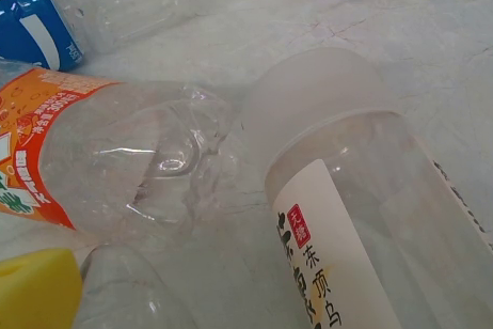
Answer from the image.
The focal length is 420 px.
Prompt: Left or right of the gripper: the orange-labelled bottle @ (72, 161)?
Response: left

Prompt: From the fingertips, how far forward (along the gripper axis) is the orange-labelled bottle @ (72, 161)? In centimeters, please.
Response: 4.6

